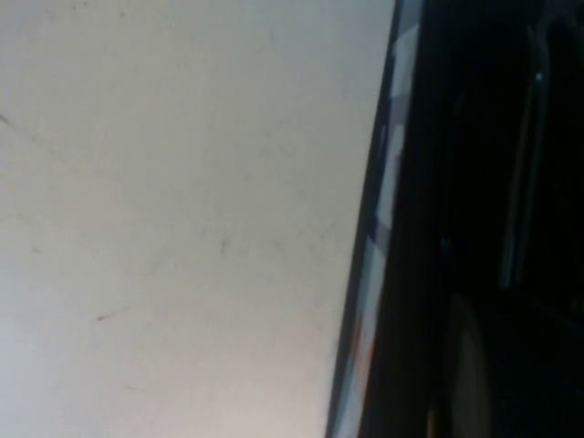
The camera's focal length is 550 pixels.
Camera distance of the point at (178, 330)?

17.3 centimeters

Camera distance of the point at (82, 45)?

16.0 centimeters

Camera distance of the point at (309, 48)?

16.0 centimeters

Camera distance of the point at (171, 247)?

16.9 centimeters

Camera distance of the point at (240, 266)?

17.0 centimeters

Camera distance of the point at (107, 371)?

17.5 centimeters

